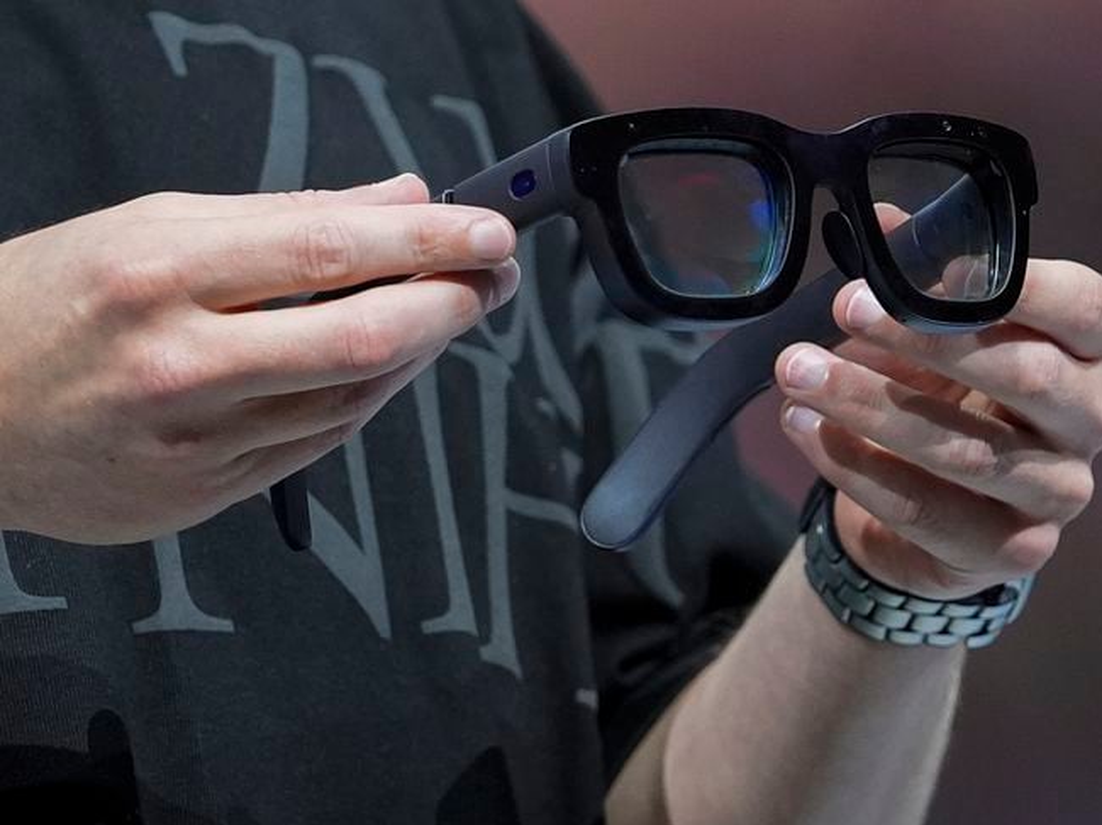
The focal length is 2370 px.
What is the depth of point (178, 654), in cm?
72.9
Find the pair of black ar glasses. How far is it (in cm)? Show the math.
Position in the image: (748, 251)
Edges: (273, 495), (1033, 170)
Apparent size = √((1033 - 273)² + (495 - 170)²) = 827 px
Actual size ≈ 22.6 cm
Distance from the camera = focal length · actual size / apparent size = 2370 · 22.6 / 827 = 64.8 cm
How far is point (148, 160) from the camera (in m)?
0.784
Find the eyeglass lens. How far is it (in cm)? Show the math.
Position in the image: (706, 215)
Edges: (628, 153), (775, 273)
Apparent size = √((775 - 628)² + (273 - 153)²) = 190 px
Actual size ≈ 5.2 cm
Distance from the camera = focal length · actual size / apparent size = 2370 · 5.2 / 190 = 64.9 cm
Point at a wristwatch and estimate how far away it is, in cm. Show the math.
Position in the image: (894, 602)
Edges: (806, 554), (997, 636)
Apparent size = √((997 - 806)² + (636 - 554)²) = 208 px
Actual size ≈ 7.0 cm
Distance from the camera = focal length · actual size / apparent size = 2370 · 7.0 / 208 = 79.8 cm
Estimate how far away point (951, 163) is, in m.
0.678
